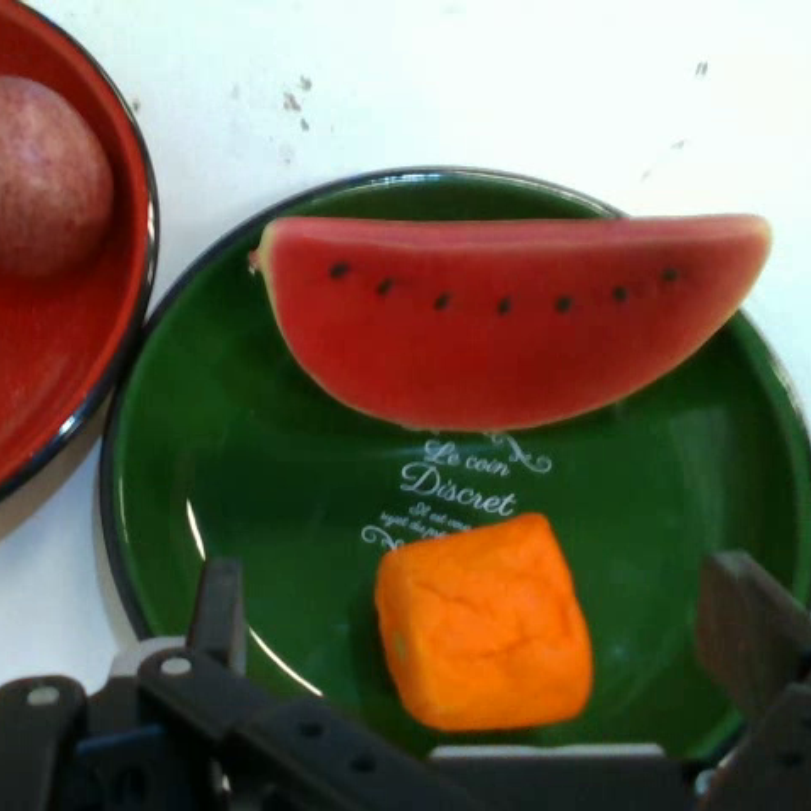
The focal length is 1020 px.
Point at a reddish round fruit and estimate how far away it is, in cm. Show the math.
Location: (22, 170)
Edges: (23, 78), (23, 274)
Size in the image = 274 - 78 = 196 px
Physical size ~ 6.5 cm
Depth = focal length * physical size / size in the image = 1020 * 6.5 / 196 = 33.8 cm
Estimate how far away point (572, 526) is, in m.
0.340
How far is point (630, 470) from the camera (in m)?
0.347
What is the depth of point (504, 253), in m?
0.297
